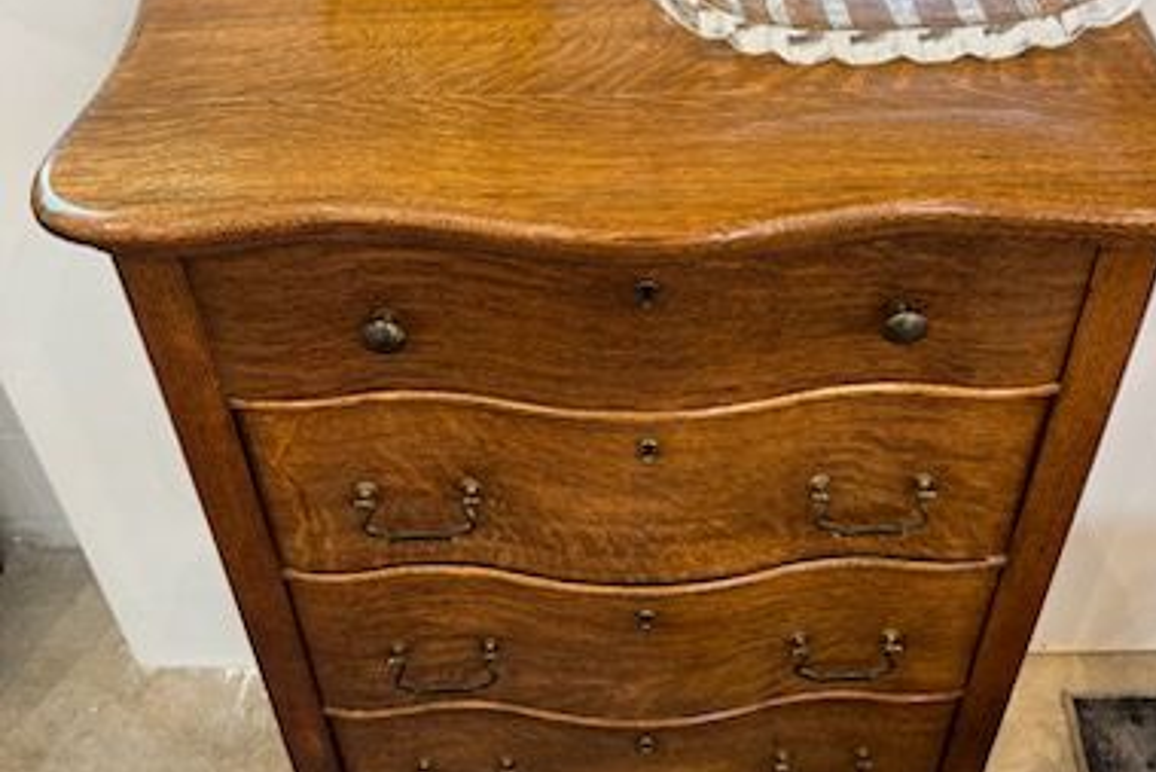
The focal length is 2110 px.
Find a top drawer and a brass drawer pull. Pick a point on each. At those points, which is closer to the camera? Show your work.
Top drawer: pixel (642, 321), depth ≈ 150.9 cm
Brass drawer pull: pixel (416, 535), depth ≈ 166.2 cm
Comparison: 150.9 < 166.2
Closer: top drawer
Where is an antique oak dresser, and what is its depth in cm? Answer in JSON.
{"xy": [623, 407], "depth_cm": 156.4}
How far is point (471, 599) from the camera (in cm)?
172.7
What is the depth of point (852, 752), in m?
1.911
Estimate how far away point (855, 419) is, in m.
1.588
